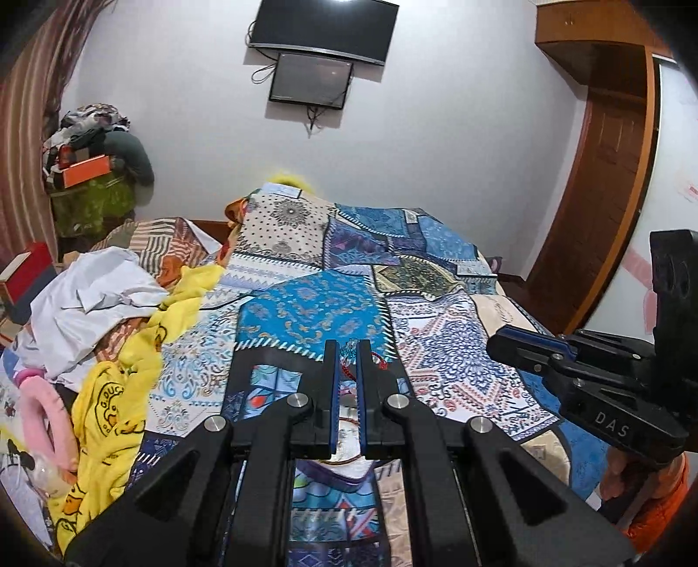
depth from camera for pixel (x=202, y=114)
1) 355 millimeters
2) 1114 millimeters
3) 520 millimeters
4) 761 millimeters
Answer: 2
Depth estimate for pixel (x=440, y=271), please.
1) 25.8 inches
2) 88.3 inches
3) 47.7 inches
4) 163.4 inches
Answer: 1
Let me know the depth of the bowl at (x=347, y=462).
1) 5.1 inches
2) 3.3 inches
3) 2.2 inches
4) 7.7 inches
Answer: 4
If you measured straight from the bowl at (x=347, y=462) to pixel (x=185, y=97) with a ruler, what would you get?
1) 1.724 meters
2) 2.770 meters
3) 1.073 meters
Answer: 1
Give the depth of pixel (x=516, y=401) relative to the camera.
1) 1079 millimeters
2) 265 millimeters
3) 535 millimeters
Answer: 2
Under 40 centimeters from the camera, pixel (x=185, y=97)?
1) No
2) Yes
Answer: 1
